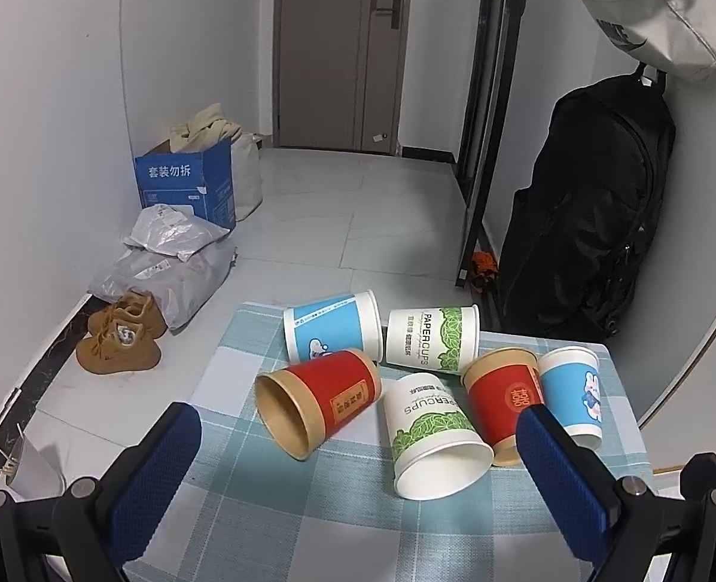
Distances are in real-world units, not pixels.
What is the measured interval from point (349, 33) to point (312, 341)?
2.314 m

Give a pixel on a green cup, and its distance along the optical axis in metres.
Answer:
(433, 337), 0.316 metres

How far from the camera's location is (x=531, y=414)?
9.5 cm

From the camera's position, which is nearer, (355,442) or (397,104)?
(355,442)

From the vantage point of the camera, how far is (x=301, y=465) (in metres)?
0.260

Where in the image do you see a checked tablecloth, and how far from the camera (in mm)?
[334, 544], 210 mm

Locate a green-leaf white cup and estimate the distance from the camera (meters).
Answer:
(433, 439), 0.218 meters

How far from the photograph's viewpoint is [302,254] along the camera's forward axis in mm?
1311

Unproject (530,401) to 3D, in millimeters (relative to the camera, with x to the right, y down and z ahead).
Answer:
(133, 84, 252)

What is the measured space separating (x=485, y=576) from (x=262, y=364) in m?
0.268

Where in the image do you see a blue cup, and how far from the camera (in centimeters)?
(573, 394), 25.8 centimeters

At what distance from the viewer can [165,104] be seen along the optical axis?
3.862ft

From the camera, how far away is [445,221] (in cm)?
162.2

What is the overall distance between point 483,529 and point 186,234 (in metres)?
1.111

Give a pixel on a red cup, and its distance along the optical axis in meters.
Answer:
(319, 403), 0.243 meters

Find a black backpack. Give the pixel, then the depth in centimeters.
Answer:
[591, 209], 40.0 centimeters

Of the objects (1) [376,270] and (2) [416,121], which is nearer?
(1) [376,270]

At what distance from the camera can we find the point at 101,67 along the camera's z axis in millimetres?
751

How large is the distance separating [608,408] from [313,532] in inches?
12.27

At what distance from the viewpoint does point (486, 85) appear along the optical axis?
1.648 m

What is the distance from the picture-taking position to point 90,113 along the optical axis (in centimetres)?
77.1

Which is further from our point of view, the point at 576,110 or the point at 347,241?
the point at 347,241

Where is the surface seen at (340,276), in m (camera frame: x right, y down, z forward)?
(-0.059, -0.049, 1.220)
